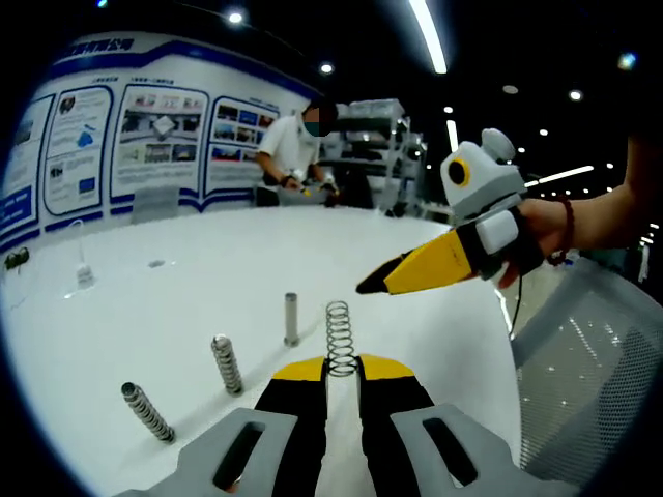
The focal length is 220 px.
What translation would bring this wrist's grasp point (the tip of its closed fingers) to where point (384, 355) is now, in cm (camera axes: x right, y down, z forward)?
(4.7, 4.9, 9.5)

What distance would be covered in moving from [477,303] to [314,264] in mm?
328

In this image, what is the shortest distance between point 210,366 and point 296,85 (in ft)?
11.07

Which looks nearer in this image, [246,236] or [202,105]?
[246,236]

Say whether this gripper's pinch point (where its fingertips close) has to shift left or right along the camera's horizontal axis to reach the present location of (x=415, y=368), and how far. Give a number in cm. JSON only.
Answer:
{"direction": "right", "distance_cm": 7.7}

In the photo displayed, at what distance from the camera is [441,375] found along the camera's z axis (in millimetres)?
180

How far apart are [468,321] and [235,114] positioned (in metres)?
2.64

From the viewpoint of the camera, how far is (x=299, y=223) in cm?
87.2

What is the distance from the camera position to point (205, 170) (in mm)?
1846

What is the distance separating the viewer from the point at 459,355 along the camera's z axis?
0.677 ft

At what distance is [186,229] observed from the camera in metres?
0.62

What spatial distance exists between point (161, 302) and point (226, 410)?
7.97 inches

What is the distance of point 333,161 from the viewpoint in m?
2.50

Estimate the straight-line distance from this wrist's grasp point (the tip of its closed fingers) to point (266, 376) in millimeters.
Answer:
98

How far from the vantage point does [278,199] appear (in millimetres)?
1455

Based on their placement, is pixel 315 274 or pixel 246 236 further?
pixel 246 236

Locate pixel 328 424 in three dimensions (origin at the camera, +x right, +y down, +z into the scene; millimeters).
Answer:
(-6, 127, 129)

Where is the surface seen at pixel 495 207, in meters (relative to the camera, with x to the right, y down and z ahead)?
(0.127, -0.037, 0.139)

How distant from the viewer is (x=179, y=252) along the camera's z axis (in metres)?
0.42

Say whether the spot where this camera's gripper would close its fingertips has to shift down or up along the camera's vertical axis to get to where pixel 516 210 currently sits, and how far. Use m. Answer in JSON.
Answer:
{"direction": "up", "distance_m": 0.091}

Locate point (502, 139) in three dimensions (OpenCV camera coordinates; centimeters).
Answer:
(15.2, -10.5, 13.7)

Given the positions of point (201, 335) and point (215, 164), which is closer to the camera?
point (201, 335)

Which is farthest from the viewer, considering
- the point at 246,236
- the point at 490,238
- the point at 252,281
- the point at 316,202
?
the point at 316,202

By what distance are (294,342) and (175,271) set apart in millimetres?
284

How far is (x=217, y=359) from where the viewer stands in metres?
0.13

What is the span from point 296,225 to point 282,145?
874 mm

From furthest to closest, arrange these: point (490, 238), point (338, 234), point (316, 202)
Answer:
point (316, 202)
point (338, 234)
point (490, 238)
